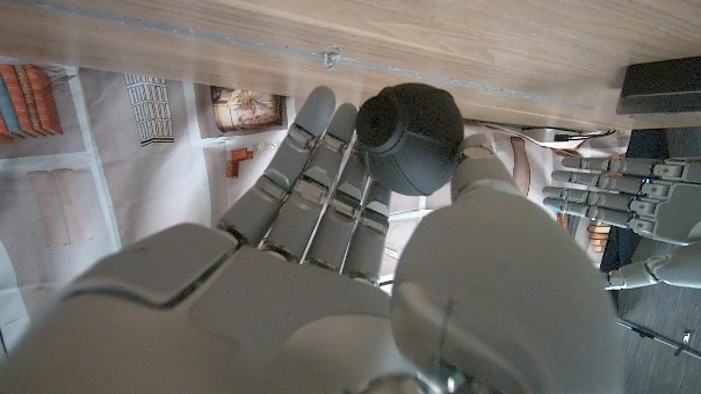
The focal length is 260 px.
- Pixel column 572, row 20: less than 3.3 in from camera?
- no
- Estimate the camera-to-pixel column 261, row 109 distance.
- approximately 21.6 in
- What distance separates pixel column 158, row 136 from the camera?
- approximately 19.9 in
